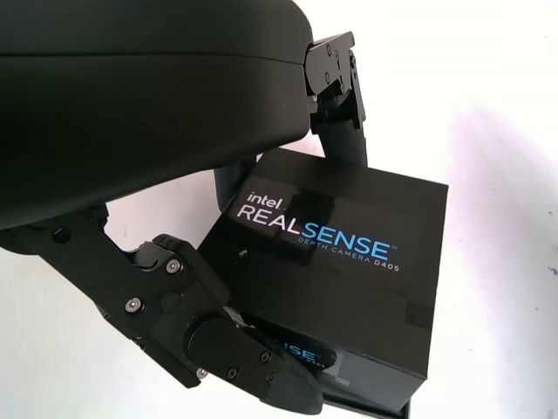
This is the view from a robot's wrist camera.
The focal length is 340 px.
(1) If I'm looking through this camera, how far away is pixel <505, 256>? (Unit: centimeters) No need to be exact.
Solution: I'd say 22 cm.
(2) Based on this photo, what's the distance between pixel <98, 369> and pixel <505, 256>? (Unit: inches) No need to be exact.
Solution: It comes to 10 in.
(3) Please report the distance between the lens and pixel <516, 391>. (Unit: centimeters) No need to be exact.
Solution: Somewhere near 18 cm.
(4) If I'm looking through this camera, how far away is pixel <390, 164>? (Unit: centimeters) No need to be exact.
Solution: Somewhere near 26 cm.
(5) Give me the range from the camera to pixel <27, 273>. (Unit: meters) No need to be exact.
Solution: Depth: 0.21 m.
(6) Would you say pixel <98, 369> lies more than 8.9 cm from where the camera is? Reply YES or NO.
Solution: YES
